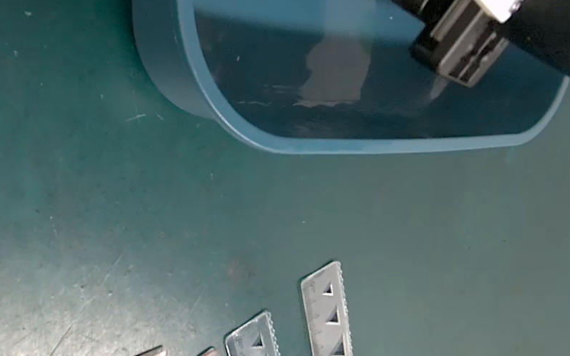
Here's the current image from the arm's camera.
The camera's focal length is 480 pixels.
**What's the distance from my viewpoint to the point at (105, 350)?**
From the look of it, the point at (105, 350) is 209 mm from the camera.

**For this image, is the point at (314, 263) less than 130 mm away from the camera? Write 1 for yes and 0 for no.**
0

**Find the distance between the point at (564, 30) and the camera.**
The distance from the camera to the point at (564, 30) comes out to 188 mm.

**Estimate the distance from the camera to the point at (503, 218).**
The estimated depth of the point at (503, 218) from the camera is 419 mm.

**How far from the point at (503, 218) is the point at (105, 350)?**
Straight-line distance, the point at (105, 350) to the point at (503, 218): 323 mm.

